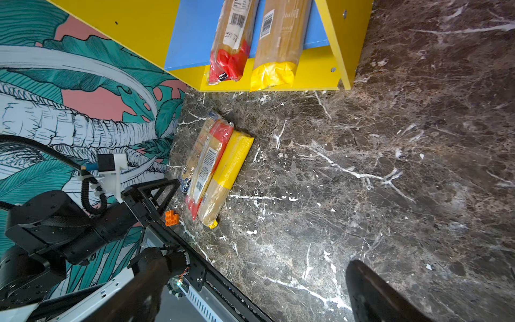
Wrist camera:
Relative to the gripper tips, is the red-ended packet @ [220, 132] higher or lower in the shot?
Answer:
higher
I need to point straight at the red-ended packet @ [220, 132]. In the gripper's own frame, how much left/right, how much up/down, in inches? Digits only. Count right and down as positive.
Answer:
-3.9, 2.3
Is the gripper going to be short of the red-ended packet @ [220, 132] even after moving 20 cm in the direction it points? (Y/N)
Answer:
Y
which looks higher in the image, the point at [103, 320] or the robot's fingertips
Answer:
the robot's fingertips
